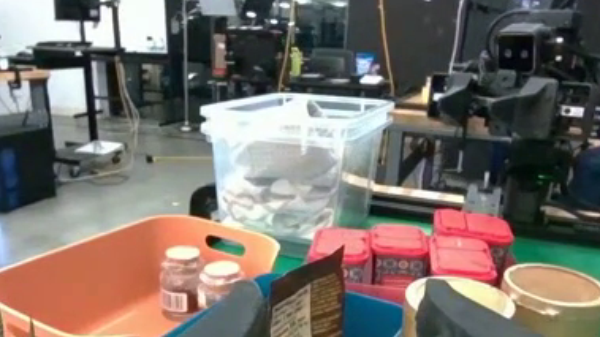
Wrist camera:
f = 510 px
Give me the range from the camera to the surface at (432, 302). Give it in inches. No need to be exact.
approx. 4 in
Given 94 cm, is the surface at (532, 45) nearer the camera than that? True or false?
true
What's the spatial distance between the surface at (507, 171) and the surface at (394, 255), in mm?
approx. 350 mm
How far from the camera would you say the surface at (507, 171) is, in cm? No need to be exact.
approx. 71 cm
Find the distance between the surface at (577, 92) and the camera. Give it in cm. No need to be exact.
approx. 59 cm
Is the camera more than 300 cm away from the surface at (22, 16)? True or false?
true
